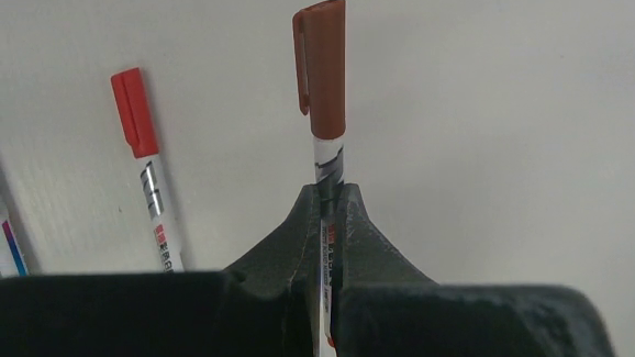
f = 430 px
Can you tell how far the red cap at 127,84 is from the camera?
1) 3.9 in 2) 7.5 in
2) 7.5 in
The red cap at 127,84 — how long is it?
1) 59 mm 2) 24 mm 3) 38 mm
3) 38 mm
